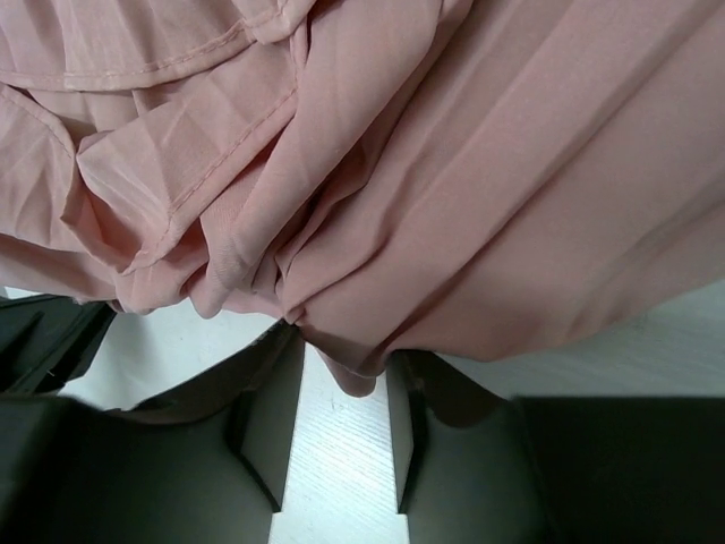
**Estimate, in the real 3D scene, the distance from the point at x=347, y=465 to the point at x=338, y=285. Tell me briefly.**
It comes to 11.0cm.

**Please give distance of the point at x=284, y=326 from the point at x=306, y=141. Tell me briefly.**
Looks like 5.5cm.

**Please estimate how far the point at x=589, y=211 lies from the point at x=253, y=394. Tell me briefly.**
~8.3cm

